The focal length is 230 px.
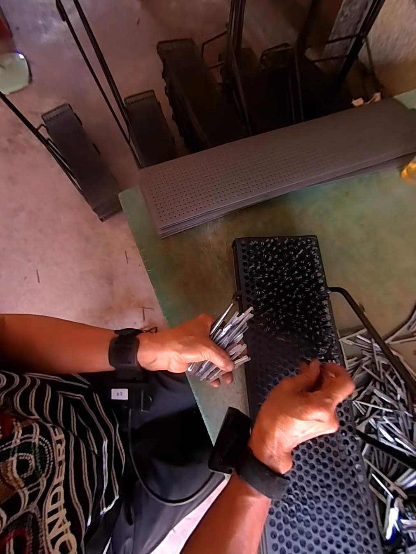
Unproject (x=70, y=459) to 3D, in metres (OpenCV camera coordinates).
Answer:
(-0.151, 0.201, 0.257)

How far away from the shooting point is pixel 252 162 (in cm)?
46.5

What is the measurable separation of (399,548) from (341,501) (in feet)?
0.435

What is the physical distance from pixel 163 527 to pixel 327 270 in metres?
0.514

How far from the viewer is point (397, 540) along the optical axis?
1.029ft

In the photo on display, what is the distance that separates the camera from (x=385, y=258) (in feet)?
1.481

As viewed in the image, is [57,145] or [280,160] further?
[57,145]

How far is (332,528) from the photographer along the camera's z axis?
279 mm

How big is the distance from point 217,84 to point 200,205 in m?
0.761

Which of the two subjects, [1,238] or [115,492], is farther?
[1,238]

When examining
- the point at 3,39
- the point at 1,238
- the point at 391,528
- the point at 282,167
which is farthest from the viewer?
the point at 3,39

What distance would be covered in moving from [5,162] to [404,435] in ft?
5.749

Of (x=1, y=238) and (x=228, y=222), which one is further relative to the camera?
(x=1, y=238)

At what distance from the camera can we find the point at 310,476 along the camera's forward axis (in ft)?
0.973

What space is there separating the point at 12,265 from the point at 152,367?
3.604ft

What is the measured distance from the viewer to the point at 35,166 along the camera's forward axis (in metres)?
1.161

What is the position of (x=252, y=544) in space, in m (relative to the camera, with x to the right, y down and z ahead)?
(0.044, 0.262, 0.222)

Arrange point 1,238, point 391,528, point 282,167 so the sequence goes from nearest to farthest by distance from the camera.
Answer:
point 391,528 → point 282,167 → point 1,238

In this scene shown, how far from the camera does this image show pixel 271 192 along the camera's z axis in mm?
461

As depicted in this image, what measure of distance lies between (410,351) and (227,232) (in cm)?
39.5

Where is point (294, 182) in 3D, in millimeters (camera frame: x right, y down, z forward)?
(177, -191, 465)

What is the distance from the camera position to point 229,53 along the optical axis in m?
0.947

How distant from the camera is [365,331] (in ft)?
1.335
